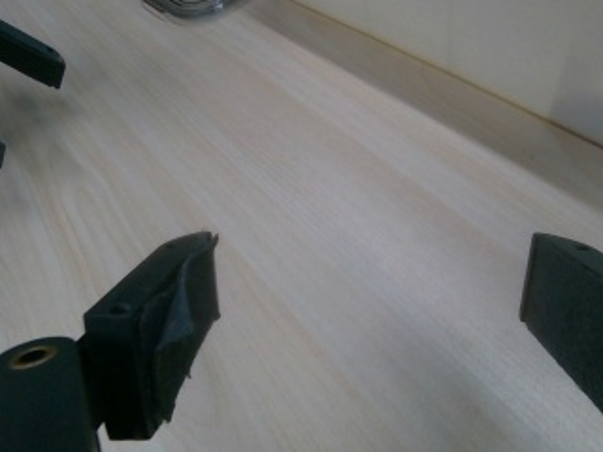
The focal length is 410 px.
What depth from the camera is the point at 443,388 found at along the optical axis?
0.140 m

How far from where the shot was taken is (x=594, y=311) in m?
0.071

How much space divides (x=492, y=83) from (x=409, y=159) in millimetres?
55

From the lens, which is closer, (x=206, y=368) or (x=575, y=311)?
(x=575, y=311)

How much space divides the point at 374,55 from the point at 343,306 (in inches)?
6.00

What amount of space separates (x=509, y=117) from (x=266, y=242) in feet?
0.429

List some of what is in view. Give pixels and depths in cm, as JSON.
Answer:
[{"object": "box wall", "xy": [594, 64], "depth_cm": 14.3}]

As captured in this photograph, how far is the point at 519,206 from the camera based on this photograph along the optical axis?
167 mm

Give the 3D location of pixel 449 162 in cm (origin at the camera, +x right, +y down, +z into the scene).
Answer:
(6.9, -2.9, 18.7)

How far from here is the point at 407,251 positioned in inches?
6.68

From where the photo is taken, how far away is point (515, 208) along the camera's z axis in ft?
0.549

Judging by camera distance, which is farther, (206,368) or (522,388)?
(206,368)

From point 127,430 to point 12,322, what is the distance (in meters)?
0.168

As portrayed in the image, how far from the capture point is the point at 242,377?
0.160 metres

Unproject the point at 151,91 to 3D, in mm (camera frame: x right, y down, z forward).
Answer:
(-95, -86, 267)

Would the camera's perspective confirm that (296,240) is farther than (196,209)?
No

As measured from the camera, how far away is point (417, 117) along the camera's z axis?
0.672 ft

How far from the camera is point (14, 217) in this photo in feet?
0.773
